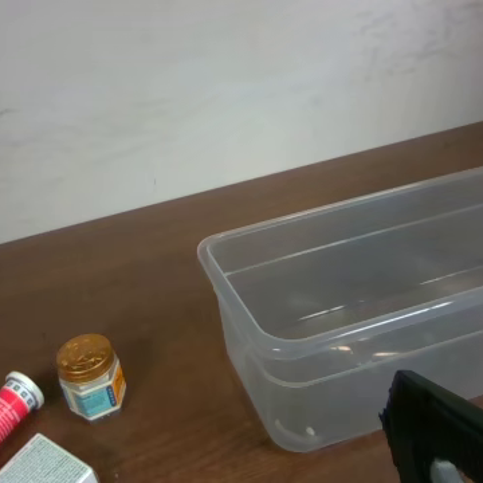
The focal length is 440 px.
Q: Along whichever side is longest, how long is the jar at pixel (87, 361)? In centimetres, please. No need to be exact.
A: 6 centimetres
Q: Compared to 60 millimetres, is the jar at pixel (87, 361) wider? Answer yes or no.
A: No
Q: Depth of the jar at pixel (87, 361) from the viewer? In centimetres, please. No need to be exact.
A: 29 centimetres
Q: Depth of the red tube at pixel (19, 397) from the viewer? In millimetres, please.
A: 308 millimetres
